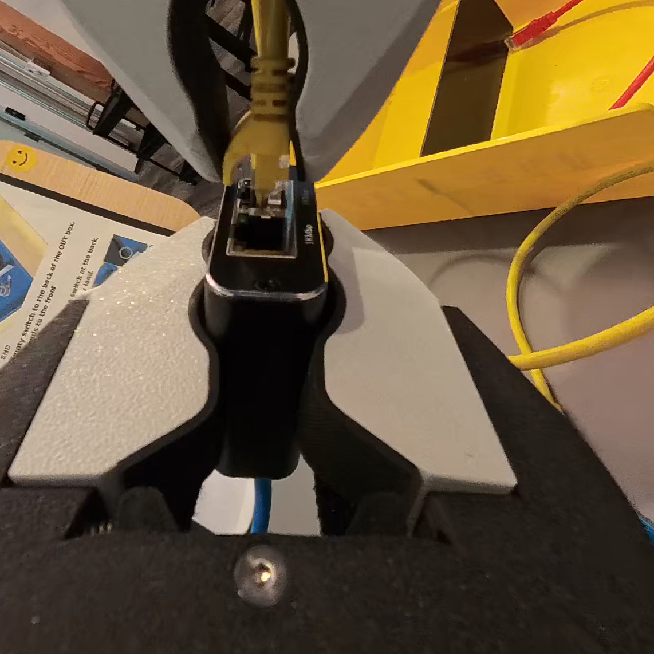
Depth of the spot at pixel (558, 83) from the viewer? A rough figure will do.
0.35 m
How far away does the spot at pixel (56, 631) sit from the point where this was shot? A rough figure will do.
0.05 m
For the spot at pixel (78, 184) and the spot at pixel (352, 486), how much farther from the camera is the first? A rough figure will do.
0.30 m
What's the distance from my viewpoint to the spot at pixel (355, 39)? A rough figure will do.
0.07 m
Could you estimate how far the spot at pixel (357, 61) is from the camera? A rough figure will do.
0.07 m
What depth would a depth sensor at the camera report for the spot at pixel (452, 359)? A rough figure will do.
0.09 m
